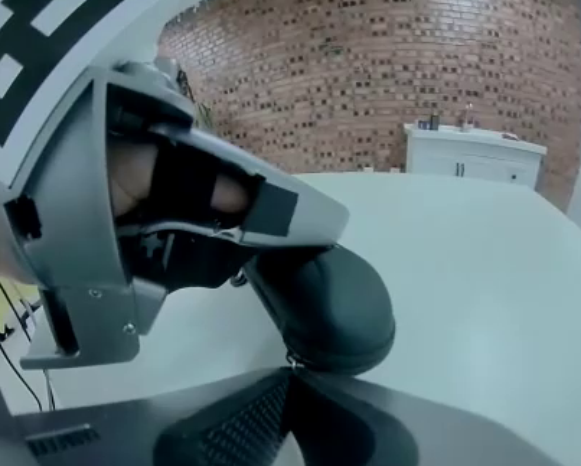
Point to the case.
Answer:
[329, 303]

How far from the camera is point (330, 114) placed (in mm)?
1861

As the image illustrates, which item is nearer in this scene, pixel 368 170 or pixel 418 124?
pixel 418 124

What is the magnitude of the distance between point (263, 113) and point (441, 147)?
1.612 meters

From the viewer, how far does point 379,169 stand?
6.316 ft

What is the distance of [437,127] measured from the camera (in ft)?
4.945

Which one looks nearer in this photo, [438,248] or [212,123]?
[438,248]

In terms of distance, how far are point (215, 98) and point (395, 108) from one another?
1.779m

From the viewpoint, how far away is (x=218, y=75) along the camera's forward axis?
1997 millimetres

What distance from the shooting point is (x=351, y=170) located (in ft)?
6.676

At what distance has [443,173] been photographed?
1.342 metres

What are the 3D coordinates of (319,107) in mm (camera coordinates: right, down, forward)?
(257, -1135, 1861)

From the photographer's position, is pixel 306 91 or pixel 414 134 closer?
pixel 414 134

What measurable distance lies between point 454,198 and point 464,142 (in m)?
1.330

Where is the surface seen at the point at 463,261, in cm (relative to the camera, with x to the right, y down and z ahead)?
(18.4, 2.6, 19.6)

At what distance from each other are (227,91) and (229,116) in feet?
0.840

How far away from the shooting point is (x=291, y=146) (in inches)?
83.82

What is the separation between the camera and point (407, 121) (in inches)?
64.90
